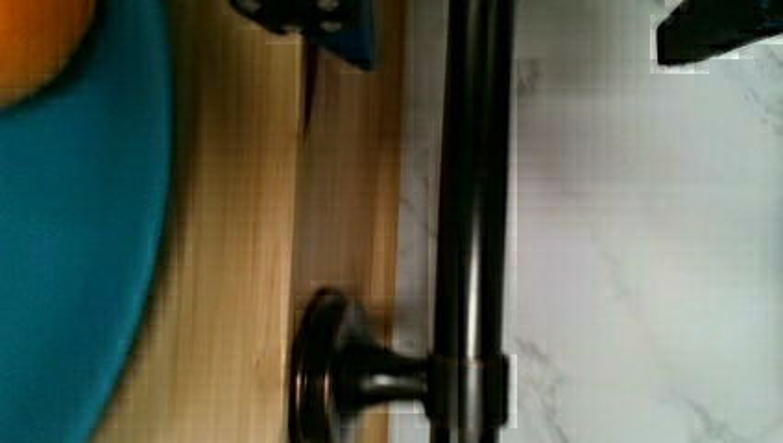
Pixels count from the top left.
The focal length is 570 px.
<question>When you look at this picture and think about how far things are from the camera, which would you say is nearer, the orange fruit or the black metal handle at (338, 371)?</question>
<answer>the orange fruit</answer>
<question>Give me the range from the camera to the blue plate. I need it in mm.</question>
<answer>145 millimetres</answer>
